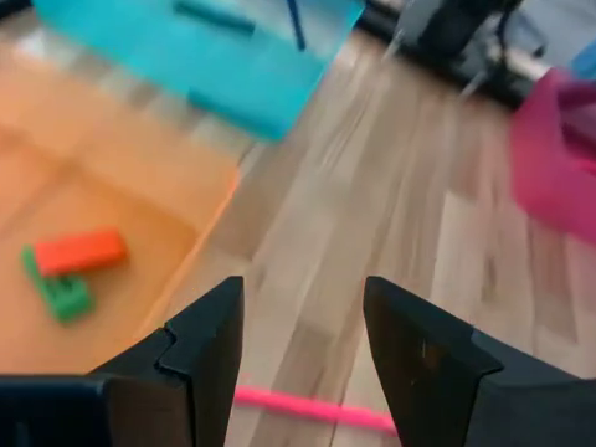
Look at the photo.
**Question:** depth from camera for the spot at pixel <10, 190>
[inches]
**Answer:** 9.5 in

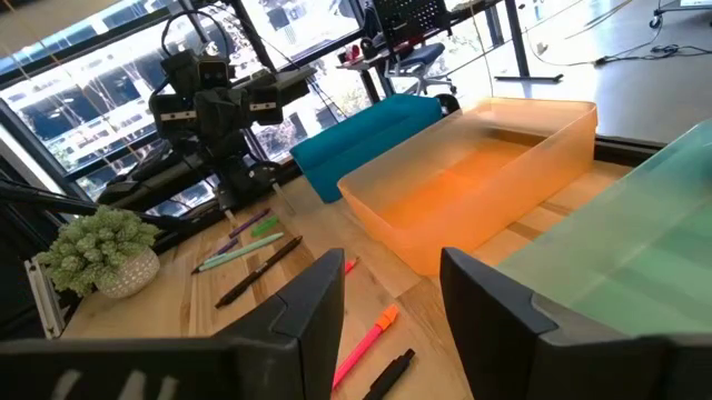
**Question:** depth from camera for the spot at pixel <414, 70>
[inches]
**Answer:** 125.7 in

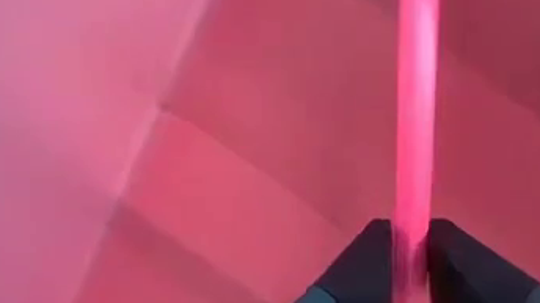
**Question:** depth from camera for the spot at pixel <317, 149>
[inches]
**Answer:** 5.2 in

